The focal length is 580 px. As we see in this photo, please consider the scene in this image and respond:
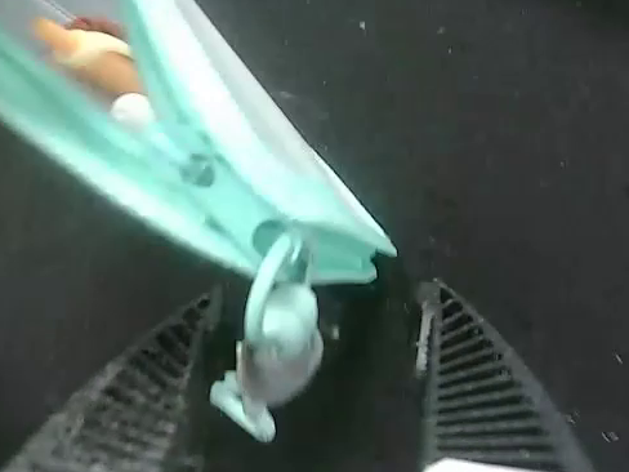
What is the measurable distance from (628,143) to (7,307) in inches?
13.69

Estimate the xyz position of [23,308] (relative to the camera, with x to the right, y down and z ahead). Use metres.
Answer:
(-0.124, 0.031, 0.246)

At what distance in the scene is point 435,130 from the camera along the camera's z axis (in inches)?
13.10

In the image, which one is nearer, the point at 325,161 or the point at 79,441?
the point at 79,441

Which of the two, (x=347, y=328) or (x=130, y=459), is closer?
(x=130, y=459)

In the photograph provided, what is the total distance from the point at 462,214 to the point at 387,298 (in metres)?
0.07

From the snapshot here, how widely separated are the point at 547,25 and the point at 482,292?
0.668ft

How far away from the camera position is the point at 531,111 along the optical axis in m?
0.35

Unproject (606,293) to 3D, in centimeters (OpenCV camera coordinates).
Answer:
(14.8, 2.9, 30.8)

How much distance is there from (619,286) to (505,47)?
0.16 m

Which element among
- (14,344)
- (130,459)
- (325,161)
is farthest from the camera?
(325,161)

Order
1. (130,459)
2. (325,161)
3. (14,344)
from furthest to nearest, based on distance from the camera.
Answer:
1. (325,161)
2. (14,344)
3. (130,459)

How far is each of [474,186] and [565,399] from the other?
0.375 ft

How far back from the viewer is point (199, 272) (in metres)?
0.27

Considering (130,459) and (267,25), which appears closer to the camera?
(130,459)

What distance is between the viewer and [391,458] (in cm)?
25.1

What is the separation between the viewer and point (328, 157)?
1.014ft

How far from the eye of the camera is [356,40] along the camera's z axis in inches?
13.82

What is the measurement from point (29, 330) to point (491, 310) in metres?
0.21

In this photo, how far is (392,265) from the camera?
0.950ft

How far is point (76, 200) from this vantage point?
0.27 m

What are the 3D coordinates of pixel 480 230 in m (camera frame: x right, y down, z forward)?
(0.086, -0.003, 0.310)

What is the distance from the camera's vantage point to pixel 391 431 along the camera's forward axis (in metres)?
0.26
